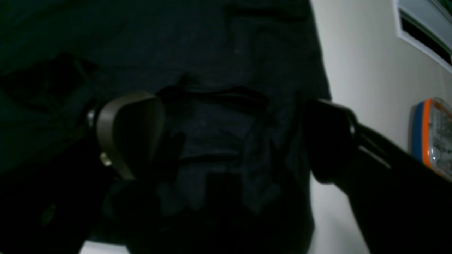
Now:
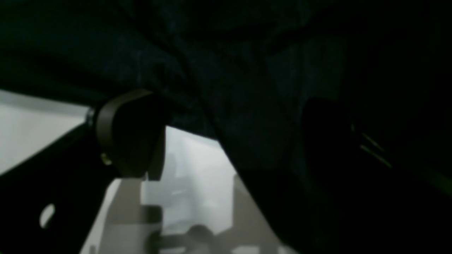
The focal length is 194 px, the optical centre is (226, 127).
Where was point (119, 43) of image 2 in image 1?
out of view
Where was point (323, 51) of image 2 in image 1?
out of view
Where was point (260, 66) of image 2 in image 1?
out of view
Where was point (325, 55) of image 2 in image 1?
out of view
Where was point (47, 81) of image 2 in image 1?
out of view
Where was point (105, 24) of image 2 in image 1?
out of view
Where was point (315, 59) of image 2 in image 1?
out of view
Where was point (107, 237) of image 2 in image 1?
out of view
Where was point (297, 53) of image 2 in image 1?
out of view
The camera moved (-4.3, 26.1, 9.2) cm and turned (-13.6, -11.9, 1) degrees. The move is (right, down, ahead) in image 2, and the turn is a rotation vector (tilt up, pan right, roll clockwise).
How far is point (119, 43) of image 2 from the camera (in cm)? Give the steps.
In image 1: out of view, so can't triangulate
Estimated depth ≈ 11.6 cm
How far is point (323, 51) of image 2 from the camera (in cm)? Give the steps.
In image 1: out of view, so can't triangulate
Estimated depth ≈ 12.0 cm
